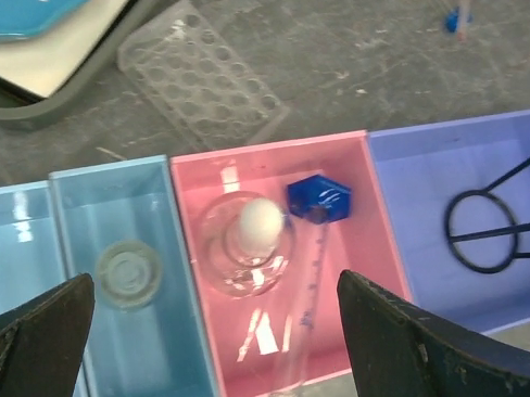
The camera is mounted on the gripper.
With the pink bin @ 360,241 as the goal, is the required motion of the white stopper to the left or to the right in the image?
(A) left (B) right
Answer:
(B) right
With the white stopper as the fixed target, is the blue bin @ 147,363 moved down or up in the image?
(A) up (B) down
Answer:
(A) up
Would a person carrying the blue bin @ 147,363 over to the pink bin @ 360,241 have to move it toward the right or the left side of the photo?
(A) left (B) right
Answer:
(B) right
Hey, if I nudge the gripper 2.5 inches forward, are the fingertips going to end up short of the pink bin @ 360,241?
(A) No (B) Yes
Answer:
(B) Yes
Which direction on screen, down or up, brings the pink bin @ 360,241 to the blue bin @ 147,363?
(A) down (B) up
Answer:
(A) down
